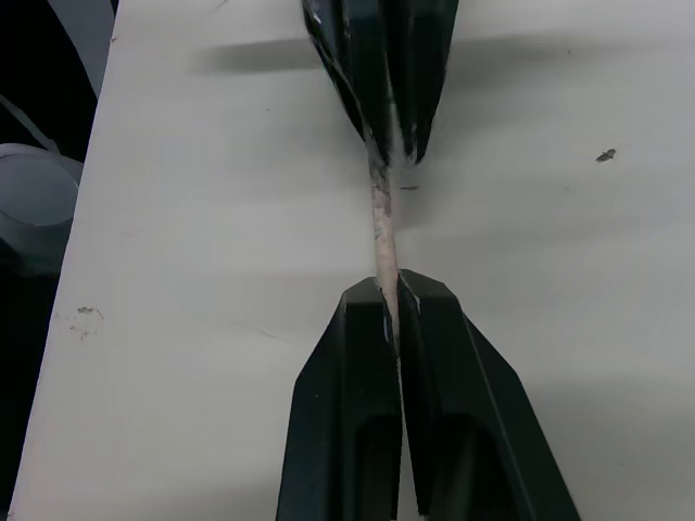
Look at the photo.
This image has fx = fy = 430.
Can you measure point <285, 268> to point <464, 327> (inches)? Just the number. 2.3
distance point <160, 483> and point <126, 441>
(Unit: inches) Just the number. 0.5
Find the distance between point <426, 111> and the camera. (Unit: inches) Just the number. 3.6
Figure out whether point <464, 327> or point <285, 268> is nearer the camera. point <464, 327>
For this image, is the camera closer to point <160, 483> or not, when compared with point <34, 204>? Yes
